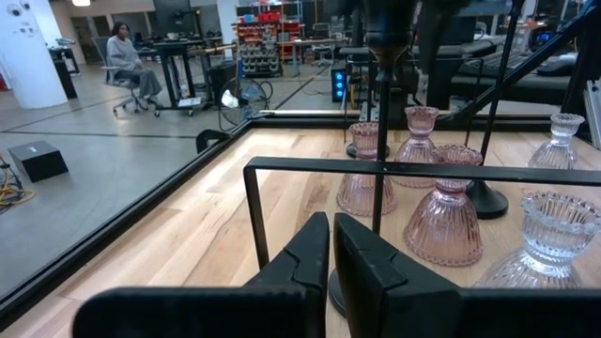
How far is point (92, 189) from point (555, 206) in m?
2.63

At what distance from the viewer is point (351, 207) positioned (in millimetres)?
341

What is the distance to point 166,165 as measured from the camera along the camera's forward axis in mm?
2455

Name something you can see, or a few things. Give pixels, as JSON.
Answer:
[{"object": "clear glass holder", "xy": [551, 246]}]

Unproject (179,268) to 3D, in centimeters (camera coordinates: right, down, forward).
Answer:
(-12.8, 10.1, 31.3)

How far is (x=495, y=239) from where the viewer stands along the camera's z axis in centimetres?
30.2

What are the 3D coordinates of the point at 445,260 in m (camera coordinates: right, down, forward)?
(0.124, 0.078, 0.261)

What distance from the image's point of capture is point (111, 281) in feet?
0.99

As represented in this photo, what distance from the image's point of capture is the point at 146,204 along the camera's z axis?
42.2 cm

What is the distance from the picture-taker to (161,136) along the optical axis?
299.7 centimetres

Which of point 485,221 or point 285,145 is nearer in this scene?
point 485,221

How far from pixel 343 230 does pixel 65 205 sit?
99.74 inches

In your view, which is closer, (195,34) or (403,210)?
(403,210)

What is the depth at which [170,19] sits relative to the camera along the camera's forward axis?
334.6 cm

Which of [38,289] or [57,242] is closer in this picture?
[38,289]

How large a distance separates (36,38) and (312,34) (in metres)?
3.30

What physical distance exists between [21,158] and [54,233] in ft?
3.35

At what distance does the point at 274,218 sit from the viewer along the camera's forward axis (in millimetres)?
372
